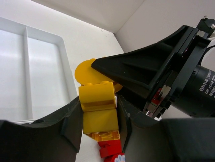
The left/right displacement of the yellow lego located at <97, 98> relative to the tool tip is 4 millimeters left.
